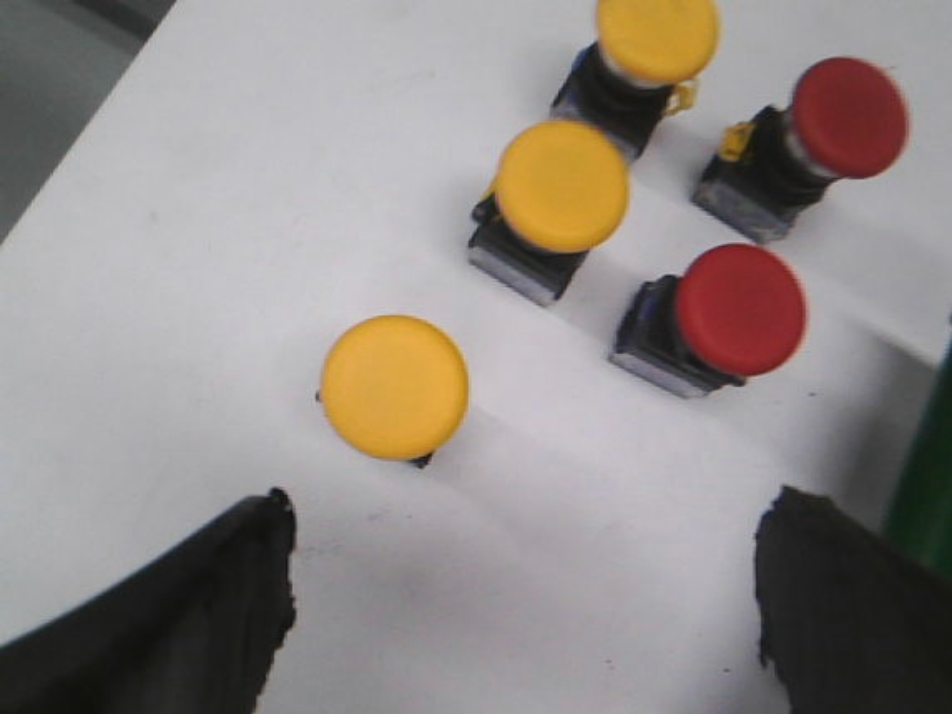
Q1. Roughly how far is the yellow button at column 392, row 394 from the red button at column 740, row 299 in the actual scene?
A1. 101 mm

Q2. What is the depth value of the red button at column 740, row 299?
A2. 233 mm

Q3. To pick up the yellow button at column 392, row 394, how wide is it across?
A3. 37 mm

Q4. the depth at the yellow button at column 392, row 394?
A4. 209 mm

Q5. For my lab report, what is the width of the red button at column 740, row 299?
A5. 38 mm

